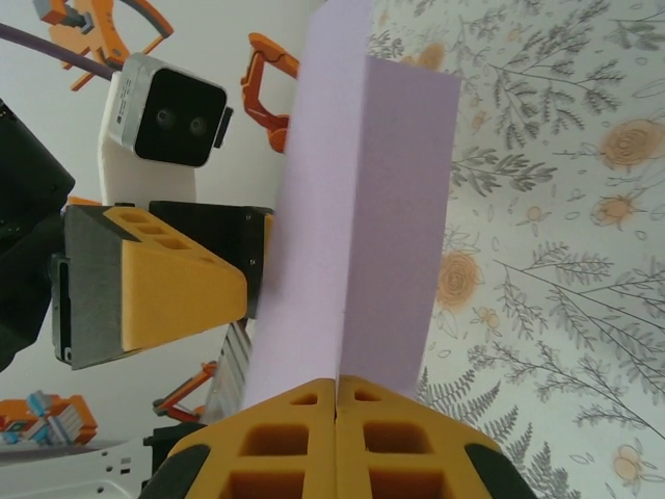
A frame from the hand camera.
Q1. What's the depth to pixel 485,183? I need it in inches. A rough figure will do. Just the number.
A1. 12

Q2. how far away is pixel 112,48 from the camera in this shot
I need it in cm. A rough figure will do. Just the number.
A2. 54

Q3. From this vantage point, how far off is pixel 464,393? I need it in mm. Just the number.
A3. 290

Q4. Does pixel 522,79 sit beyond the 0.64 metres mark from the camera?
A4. No

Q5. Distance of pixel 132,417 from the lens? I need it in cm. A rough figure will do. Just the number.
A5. 72

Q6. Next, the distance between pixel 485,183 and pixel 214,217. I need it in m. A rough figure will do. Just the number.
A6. 0.21

